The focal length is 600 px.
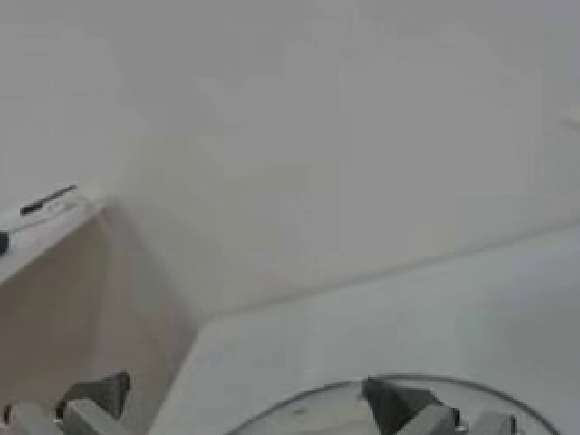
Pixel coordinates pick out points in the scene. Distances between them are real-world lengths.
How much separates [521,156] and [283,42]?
0.966ft

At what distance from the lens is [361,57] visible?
27.00 inches

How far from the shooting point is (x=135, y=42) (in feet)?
2.321

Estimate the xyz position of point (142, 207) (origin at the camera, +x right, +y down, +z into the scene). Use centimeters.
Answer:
(-19.2, -1.3, 75.8)

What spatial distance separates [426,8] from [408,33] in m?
0.031

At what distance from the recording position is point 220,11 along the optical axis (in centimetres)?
68.9

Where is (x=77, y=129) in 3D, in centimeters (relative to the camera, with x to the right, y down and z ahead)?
(-27.3, -11.2, 74.2)

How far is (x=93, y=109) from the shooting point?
0.733 metres

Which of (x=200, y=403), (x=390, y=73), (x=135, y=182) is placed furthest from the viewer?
(x=135, y=182)

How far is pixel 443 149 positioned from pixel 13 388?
694mm

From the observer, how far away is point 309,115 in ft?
2.320

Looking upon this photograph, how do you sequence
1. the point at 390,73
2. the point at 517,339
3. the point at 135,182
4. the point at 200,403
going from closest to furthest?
the point at 517,339, the point at 200,403, the point at 390,73, the point at 135,182

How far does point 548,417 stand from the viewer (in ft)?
1.397

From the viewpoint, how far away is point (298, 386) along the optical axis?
0.560m

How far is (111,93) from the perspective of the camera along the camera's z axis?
725 mm

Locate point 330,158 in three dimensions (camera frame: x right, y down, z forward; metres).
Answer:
(0.046, -0.069, 0.717)

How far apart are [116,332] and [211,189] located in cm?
25.0

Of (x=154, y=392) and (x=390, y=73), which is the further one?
(x=154, y=392)

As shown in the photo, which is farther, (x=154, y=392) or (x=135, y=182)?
(x=154, y=392)

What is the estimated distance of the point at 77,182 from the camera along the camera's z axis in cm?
76.0

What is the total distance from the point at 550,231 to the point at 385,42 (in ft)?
0.925

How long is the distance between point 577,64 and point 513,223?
181mm

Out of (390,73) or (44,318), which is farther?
(44,318)
